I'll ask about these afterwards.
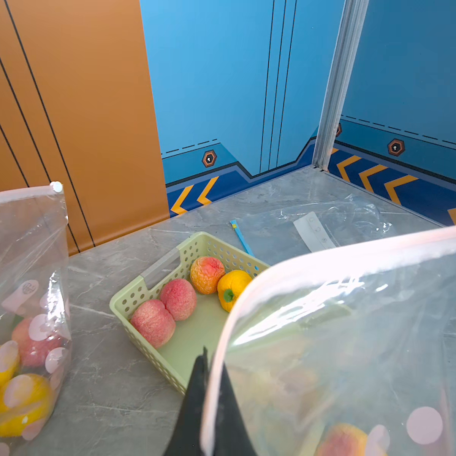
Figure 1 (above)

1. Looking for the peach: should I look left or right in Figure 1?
Left.
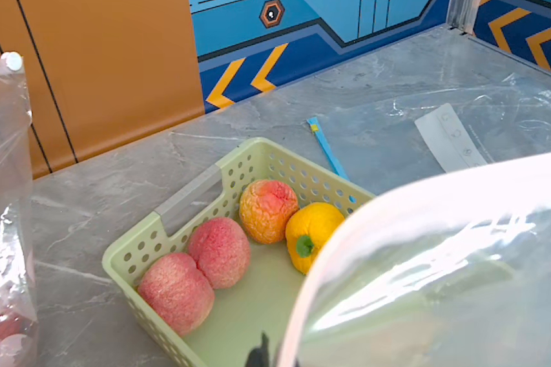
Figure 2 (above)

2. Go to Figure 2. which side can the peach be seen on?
Left.
